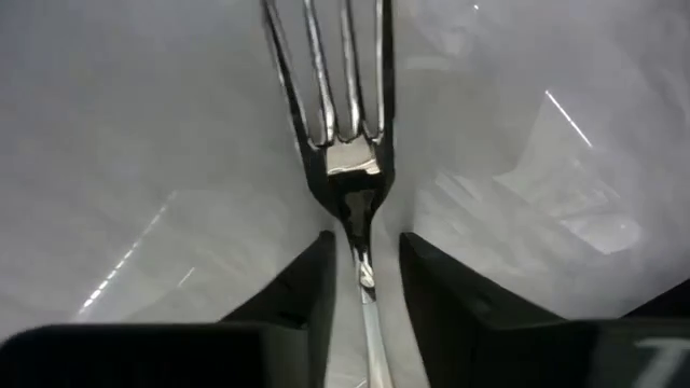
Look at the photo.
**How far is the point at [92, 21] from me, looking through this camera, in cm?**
8.9 cm

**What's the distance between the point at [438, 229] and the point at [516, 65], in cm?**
5.6 cm

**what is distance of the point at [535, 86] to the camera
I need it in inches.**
4.0 in

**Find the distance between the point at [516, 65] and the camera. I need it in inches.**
3.9 in

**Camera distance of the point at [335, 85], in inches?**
3.7 in

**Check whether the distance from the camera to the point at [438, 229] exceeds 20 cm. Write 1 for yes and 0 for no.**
0

